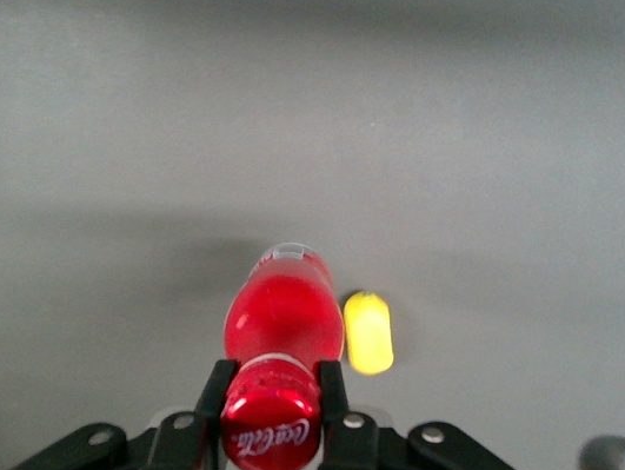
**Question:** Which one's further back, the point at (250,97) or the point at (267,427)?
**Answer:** the point at (250,97)

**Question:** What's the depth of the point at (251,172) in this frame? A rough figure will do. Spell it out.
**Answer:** seventeen inches

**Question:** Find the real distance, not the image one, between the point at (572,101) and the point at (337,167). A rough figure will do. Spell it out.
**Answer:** nine inches

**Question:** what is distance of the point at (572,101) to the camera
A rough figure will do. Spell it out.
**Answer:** seventeen inches

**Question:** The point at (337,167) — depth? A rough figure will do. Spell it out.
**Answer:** seventeen inches

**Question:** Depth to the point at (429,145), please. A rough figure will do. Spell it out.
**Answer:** seventeen inches

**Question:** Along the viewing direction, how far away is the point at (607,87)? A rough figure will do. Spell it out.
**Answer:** sixteen inches

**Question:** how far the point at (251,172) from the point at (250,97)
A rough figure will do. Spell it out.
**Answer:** three inches

